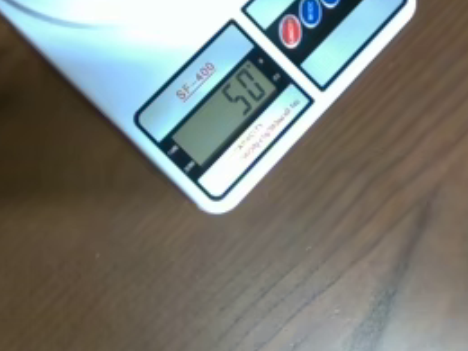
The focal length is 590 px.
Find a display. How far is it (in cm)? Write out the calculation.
Position in the image: (234, 105)
Opposite edges: (187, 153), (263, 74)
Apparent span = sqrt((263 - 187)**2 + (153 - 74)**2) = 110 px
Physical span ~ 5.1 cm
Depth = focal length * physical span / apparent span = 590 * 5.1 / 110 = 27.4 cm
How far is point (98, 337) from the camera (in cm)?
26.5
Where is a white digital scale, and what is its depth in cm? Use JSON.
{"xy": [215, 51], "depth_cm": 27.2}
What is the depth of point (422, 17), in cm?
30.4
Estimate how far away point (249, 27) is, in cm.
27.6
